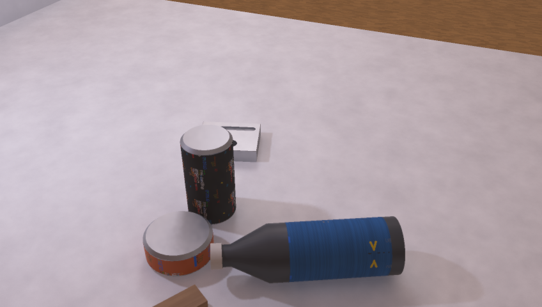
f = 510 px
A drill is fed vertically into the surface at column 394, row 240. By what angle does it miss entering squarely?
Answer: 35°.
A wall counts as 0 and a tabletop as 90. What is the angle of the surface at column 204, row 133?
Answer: 90°.
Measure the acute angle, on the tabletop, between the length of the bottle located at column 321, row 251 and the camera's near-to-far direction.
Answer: 85°.
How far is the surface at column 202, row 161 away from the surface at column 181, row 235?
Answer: 9.3 centimetres.
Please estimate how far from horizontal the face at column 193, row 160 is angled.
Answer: 90°.
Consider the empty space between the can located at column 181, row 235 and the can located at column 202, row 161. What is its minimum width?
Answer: 1.0 centimetres.
